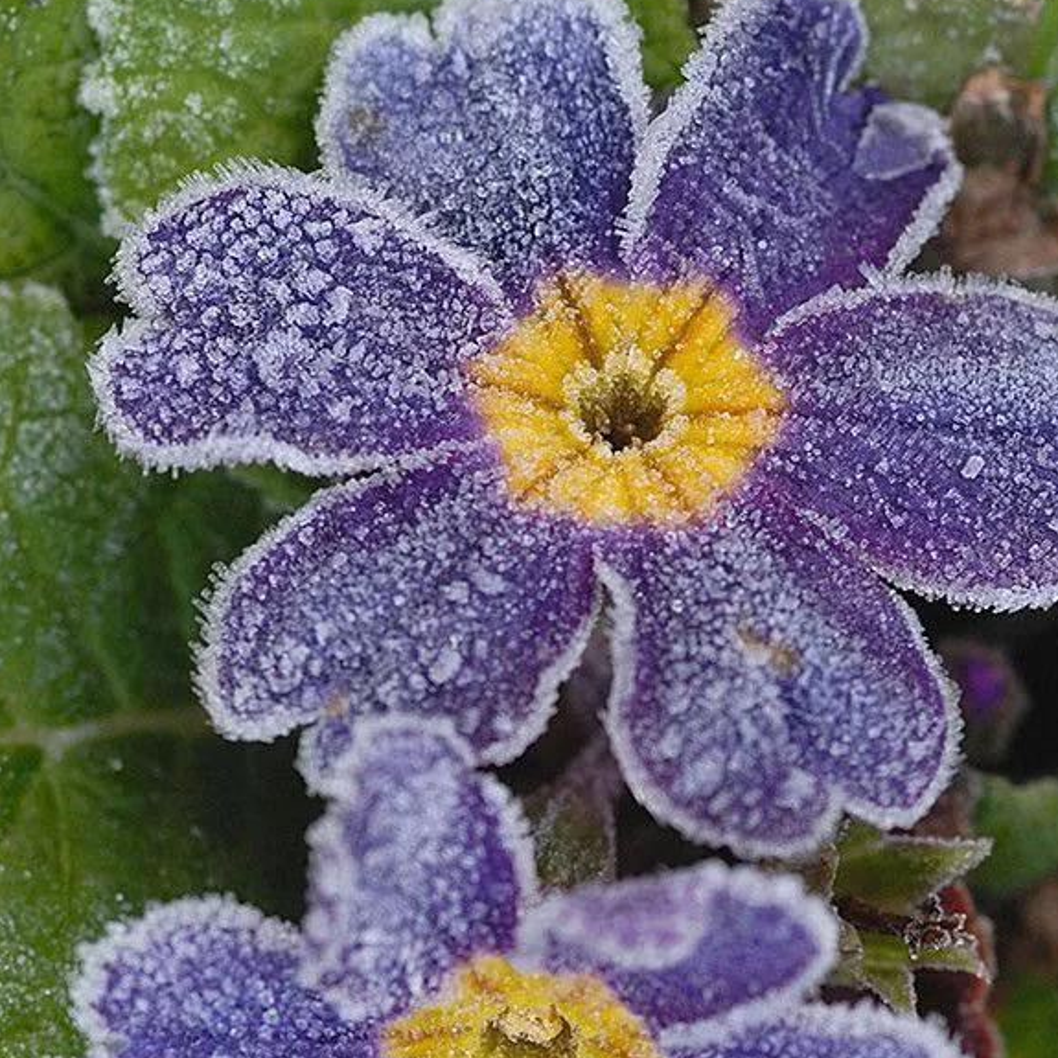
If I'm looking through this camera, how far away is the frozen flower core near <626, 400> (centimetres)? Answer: Roughly 13.5 centimetres from the viewpoint.
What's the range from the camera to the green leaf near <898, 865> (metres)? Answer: The depth is 0.133 metres.
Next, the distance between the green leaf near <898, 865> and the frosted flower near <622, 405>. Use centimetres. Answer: Approximately 1.9 centimetres.
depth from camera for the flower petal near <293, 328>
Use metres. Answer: 0.127 metres or so.
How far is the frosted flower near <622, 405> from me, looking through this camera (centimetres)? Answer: It's about 13.5 centimetres away.
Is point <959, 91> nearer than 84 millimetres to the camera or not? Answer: No.
